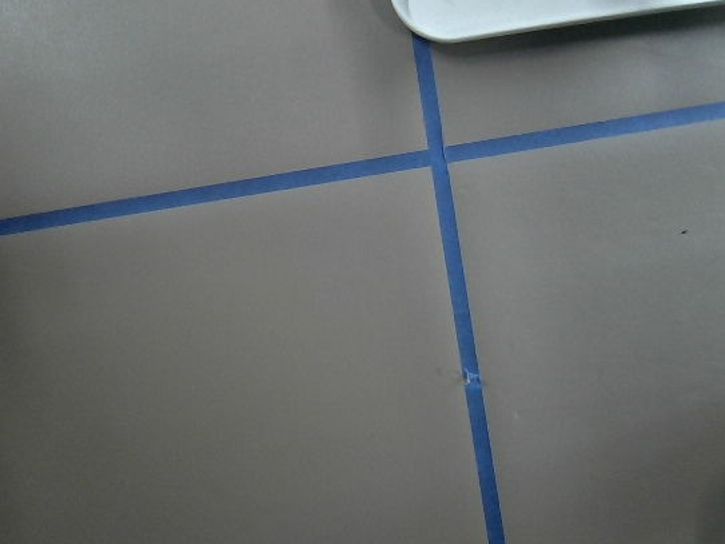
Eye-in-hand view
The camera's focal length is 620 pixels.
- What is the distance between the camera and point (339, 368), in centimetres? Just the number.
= 37.5
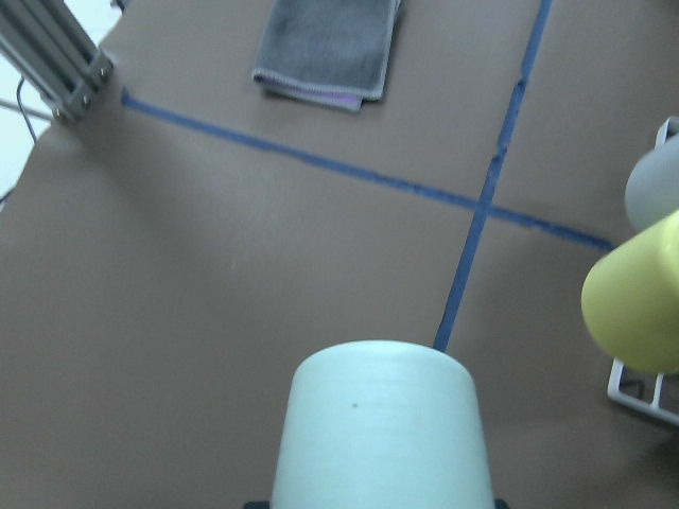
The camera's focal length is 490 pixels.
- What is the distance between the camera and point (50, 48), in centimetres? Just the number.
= 40.9
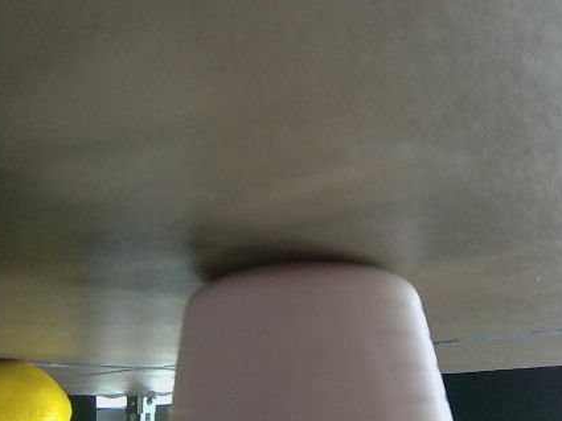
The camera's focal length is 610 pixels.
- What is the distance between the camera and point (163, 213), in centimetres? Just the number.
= 9.7
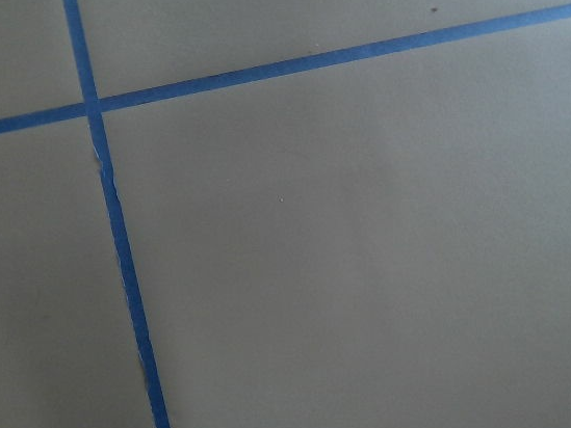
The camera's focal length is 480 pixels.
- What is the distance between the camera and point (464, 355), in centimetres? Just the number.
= 34.9
